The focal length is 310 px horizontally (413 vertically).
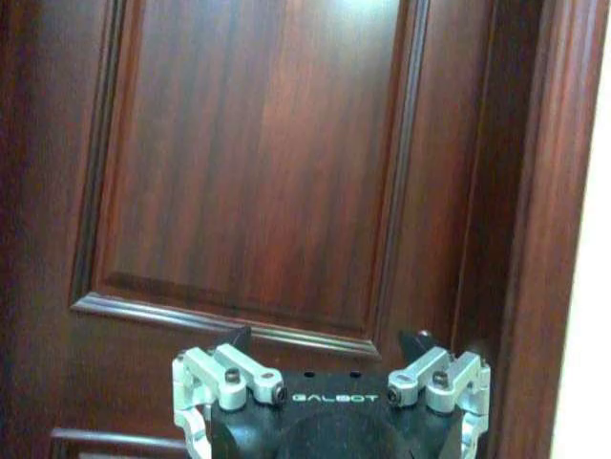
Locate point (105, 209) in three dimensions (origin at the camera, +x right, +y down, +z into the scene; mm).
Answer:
(-275, -22, 410)

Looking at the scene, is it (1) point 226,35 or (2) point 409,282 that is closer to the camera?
(1) point 226,35

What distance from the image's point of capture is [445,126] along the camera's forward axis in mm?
488

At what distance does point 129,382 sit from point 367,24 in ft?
1.690

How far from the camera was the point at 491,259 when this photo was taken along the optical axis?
0.440m

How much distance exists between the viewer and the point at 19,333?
39.4cm

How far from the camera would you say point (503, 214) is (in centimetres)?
42.9

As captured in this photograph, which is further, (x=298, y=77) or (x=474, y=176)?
(x=474, y=176)

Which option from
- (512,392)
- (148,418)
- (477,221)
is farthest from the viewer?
(477,221)

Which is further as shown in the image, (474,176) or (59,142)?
(474,176)

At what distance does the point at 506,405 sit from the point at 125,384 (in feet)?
1.654

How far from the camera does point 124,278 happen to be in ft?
1.369

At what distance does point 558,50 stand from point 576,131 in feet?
0.269

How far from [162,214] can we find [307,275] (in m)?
0.213

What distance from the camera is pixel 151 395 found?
0.424 metres

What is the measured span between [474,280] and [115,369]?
52.2 centimetres

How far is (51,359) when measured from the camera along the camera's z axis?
0.401m

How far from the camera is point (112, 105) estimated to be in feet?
1.339

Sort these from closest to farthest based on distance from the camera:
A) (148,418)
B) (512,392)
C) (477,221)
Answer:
1. (512,392)
2. (148,418)
3. (477,221)

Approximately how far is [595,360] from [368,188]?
36.3cm

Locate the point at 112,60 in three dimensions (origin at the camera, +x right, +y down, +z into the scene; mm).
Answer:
(-263, -170, 406)

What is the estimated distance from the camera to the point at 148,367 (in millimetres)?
422

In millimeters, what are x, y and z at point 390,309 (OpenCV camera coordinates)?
(125, 90, 481)
